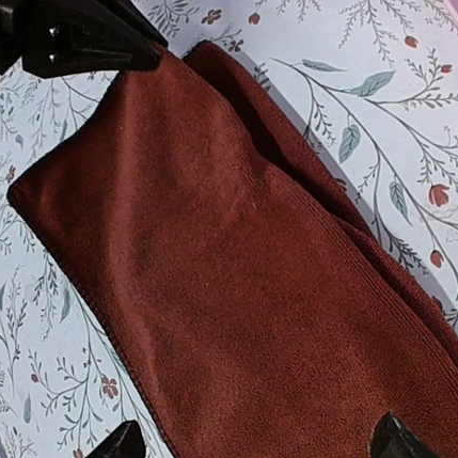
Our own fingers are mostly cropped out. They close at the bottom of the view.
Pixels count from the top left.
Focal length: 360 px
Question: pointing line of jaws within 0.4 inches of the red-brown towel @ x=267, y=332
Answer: Nope

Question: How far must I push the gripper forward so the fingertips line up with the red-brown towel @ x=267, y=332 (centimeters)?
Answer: 7.6 centimeters

